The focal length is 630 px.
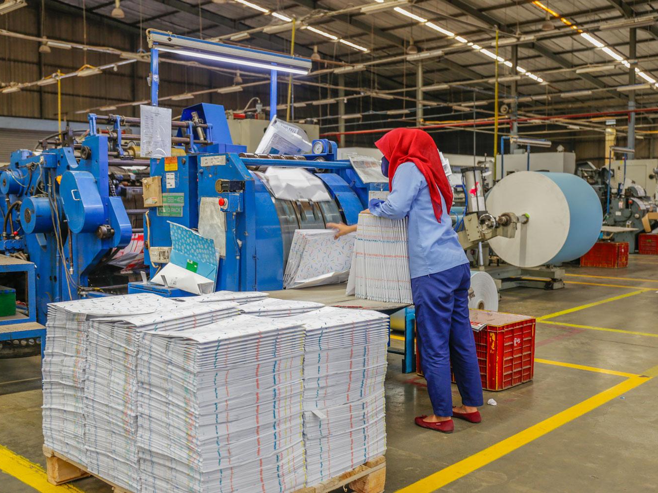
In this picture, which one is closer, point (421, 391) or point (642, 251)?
point (421, 391)

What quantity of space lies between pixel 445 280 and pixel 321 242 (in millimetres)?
1216

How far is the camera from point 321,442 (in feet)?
9.46

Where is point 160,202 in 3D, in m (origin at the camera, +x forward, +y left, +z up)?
(5.14, 1.37, 0.36)

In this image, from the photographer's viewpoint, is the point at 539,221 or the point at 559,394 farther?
the point at 539,221

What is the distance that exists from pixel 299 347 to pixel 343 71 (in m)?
15.8

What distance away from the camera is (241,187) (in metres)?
4.50

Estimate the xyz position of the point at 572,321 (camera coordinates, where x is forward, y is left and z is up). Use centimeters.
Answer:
(776, -302, -93)

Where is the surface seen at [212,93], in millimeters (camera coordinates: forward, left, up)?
(26944, 4931, 6499)

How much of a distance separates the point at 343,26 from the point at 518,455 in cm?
1916

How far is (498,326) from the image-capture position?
4855 mm

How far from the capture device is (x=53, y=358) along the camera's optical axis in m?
3.27

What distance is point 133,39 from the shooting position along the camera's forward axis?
78.6 feet

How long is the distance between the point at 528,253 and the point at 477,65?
17.5 metres

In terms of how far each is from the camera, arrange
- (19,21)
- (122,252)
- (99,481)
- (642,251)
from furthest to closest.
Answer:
(19,21) > (642,251) > (122,252) > (99,481)

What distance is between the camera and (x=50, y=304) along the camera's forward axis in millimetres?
3274

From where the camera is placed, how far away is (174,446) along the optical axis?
8.41ft

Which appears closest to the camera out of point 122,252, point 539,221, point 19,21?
point 122,252

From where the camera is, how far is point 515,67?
800 inches

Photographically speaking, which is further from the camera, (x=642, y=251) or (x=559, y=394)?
(x=642, y=251)

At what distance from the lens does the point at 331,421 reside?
2.91 metres

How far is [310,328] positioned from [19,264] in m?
3.52

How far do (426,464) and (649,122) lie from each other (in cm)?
3596
